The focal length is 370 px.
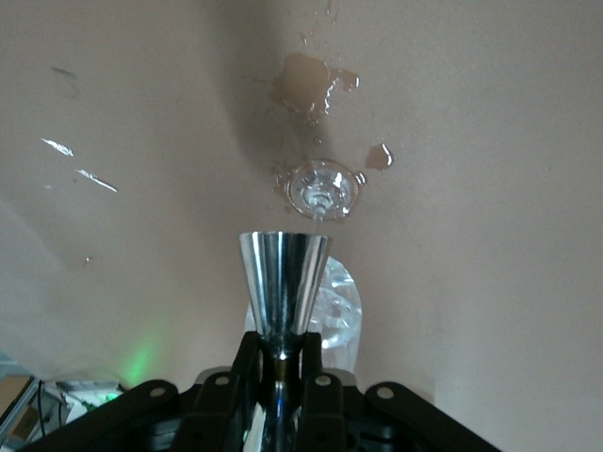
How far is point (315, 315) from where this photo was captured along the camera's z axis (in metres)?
0.255

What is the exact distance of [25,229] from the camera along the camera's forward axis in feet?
1.461

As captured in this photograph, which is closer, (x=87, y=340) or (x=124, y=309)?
(x=124, y=309)

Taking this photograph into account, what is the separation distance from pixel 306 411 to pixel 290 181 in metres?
0.269

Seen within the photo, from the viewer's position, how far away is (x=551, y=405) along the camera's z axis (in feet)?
1.826

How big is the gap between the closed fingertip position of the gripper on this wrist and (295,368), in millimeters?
27

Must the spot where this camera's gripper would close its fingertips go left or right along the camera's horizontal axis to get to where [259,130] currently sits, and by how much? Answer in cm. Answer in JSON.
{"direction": "left", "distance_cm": 2.9}

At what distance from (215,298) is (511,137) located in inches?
15.17

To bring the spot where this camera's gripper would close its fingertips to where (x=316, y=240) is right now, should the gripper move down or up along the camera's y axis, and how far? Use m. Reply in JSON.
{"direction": "up", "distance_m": 0.058}

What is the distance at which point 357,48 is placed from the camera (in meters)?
0.264

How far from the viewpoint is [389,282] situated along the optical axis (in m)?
0.423

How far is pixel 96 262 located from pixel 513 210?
0.486 metres

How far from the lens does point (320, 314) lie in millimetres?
254

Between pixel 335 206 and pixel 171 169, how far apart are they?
0.166 m

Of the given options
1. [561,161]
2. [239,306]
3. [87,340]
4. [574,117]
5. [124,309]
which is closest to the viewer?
[574,117]

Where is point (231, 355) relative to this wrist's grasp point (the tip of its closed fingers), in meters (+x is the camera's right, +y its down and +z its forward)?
(-0.107, 0.140, 0.422)

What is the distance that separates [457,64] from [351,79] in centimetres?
7.6

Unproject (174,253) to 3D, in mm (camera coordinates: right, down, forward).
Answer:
(-156, 29, 440)

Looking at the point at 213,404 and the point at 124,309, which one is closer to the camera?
the point at 213,404

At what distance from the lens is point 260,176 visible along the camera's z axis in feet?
1.147

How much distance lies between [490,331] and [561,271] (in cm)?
12.2

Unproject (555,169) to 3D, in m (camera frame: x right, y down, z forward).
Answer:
(0.211, -0.051, 0.305)

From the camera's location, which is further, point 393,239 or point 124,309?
point 124,309

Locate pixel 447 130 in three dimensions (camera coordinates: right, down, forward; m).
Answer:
(0.116, -0.081, 0.295)

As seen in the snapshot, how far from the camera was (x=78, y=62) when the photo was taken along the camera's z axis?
0.976 ft

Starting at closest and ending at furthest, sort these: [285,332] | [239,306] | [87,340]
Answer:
1. [285,332]
2. [239,306]
3. [87,340]

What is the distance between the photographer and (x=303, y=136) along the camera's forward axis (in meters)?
0.316
